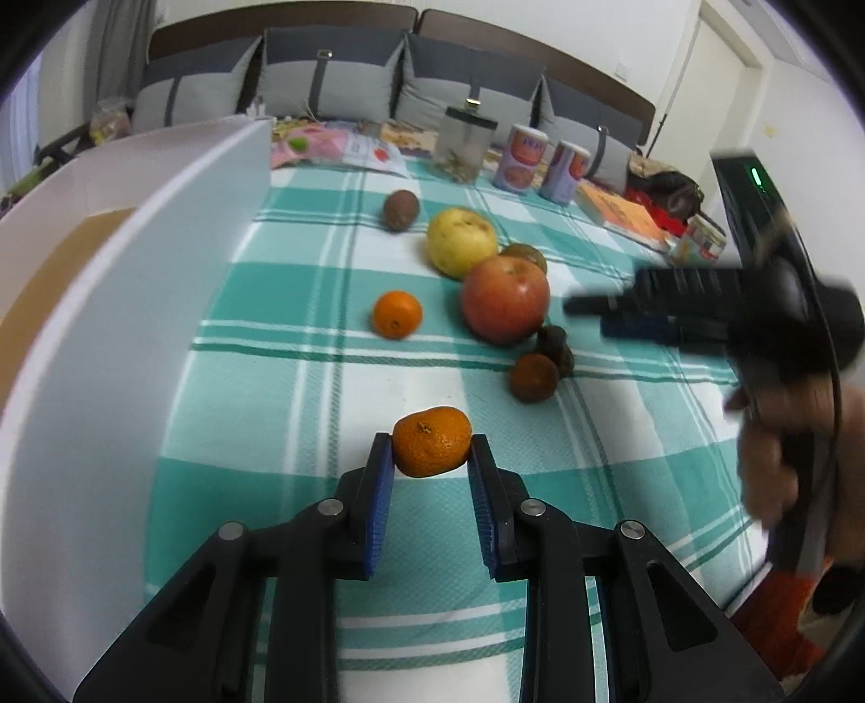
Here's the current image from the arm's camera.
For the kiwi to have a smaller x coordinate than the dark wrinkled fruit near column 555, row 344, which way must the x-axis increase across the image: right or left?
Right

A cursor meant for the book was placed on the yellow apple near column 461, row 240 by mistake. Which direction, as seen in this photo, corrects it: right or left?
Right

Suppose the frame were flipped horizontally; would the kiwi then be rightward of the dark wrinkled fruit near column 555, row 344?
Yes

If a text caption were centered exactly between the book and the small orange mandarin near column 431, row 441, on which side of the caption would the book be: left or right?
Right

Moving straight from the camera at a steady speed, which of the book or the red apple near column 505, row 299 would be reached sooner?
The red apple

